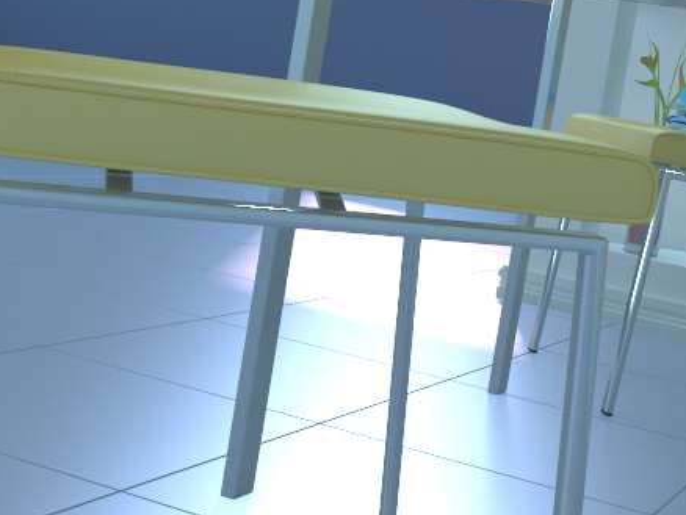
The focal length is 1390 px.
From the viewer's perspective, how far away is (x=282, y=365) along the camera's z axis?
1.84m

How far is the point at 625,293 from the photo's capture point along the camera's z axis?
2.55 metres

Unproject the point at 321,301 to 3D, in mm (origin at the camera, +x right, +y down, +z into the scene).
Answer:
(-33, 72, 2341)

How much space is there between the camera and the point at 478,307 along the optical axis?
251 cm

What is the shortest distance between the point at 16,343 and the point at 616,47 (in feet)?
4.33

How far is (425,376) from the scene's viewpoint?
6.19ft

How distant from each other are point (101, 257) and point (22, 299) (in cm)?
44

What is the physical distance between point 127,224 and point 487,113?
2385 mm

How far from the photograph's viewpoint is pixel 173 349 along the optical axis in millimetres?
1836

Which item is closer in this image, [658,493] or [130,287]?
[658,493]

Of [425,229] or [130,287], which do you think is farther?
[130,287]

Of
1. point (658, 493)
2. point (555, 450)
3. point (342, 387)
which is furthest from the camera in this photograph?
point (342, 387)

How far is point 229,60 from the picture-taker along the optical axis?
5.53 m

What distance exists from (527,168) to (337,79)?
4.60 meters

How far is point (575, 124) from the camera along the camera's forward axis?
2078mm

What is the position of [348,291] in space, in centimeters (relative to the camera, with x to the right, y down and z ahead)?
(1, 6, 247)

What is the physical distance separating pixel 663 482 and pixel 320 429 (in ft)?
1.25

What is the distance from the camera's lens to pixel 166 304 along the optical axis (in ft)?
6.97

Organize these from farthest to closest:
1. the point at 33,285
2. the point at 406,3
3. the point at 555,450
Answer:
1. the point at 406,3
2. the point at 33,285
3. the point at 555,450

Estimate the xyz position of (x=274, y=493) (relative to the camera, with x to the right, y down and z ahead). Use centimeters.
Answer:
(-6, 22, 132)

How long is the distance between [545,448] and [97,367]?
532 mm

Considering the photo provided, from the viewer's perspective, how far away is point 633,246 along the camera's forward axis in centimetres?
256

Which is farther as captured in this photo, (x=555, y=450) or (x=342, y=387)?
(x=342, y=387)
